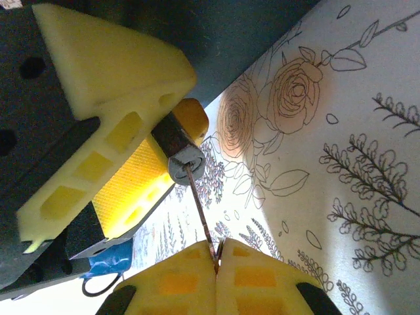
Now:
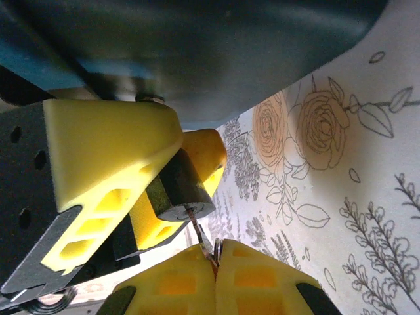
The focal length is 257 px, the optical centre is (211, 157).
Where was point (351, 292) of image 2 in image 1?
[339, 239]
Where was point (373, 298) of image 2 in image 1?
[364, 231]
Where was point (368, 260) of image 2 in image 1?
[355, 193]
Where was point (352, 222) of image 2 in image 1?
[333, 164]
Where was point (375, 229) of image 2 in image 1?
[359, 158]
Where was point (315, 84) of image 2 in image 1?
[285, 58]
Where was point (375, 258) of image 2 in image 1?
[361, 187]
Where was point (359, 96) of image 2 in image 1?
[330, 49]
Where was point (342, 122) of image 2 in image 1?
[315, 77]
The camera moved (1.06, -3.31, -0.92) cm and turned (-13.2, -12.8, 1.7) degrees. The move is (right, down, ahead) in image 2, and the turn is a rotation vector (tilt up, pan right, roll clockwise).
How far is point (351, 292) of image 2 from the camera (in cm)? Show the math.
In image 1: (339, 239)
Lens distortion: small
With the camera's turn undone = (339, 239) rotated by (13.2, 12.8, -1.7) degrees = (414, 179)
Shift in y = 179 − 292 = -113 px
Pixels from centre = 179 − 157 = 22 px
Depth = (focal length × move down − pixels from centre × move ahead) / shift = (257 × (-3.31) − 22 × (-0.92)) / (-113) = (-850.67 − (-20.24)) / (-113) = -830.43 / (-113) = 7.3 cm
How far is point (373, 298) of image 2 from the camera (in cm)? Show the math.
In image 1: (364, 231)
Lens distortion: small
With the camera's turn undone = (364, 231) rotated by (13.2, 12.8, -1.7) degrees = (448, 171)
Shift in y = 171 − 298 = -127 px
Pixels from centre = 171 − 157 = 14 px
Depth = (focal length × move down − pixels from centre × move ahead) / shift = (257 × (-3.31) − 14 × (-0.92)) / (-127) = (-850.67 − (-12.88)) / (-127) = -837.79 / (-127) = 6.6 cm
